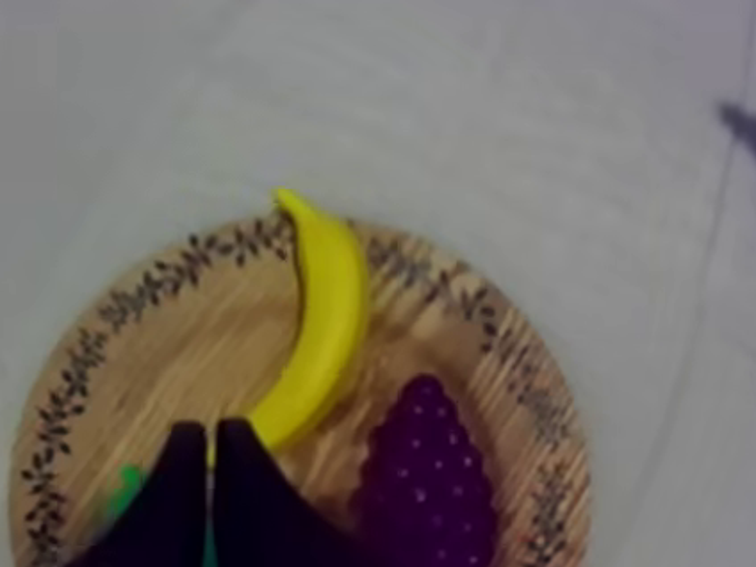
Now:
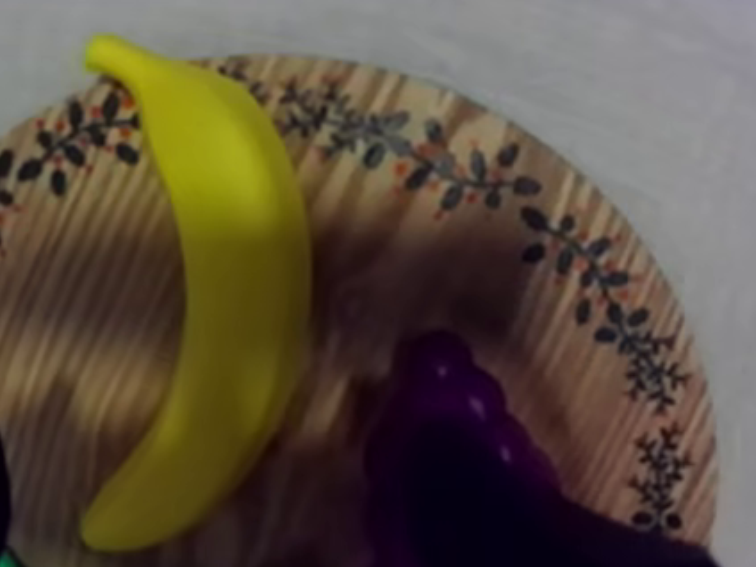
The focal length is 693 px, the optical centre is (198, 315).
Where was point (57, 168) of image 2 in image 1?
[242, 252]
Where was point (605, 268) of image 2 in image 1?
[525, 363]
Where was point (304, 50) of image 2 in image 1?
[386, 223]
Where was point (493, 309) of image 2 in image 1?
[459, 374]
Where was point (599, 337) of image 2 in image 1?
[519, 400]
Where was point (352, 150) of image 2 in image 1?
[399, 277]
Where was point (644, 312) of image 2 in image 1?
[547, 391]
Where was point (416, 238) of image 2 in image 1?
[424, 328]
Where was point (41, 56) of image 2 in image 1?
[240, 191]
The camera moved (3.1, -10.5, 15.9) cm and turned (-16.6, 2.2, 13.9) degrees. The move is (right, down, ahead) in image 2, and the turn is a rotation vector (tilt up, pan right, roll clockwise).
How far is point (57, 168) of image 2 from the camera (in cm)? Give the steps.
In image 1: (242, 252)
Lens distortion: small
With the camera's turn undone = (242, 252) rotated by (16.6, -2.2, -13.9) degrees = (174, 34)
Disparity in y = 34 - 168 = -134 px
Pixels from centre = 34 - 315 = -281 px
Depth = (focal length * move down - pixels from centre * move ahead) / disparity = (693 * (-10.5) - (-281) * 15.9) / (-134) = (-7276.5 - (-4467.9)) / (-134) = -2808.6 / (-134) = 21.0 cm
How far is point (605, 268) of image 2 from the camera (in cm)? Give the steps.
In image 1: (525, 363)
Lens distortion: too large to triangulate
Depth by eye ~ 19.3 cm
